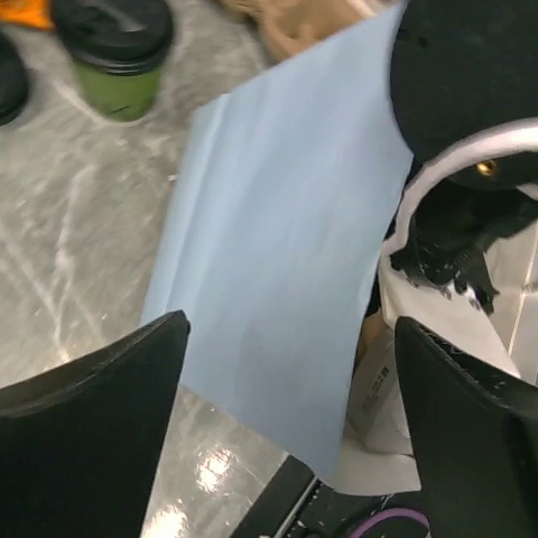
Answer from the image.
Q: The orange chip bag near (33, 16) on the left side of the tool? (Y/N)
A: Y
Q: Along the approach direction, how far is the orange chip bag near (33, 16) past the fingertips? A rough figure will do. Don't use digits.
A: thirty-four centimetres
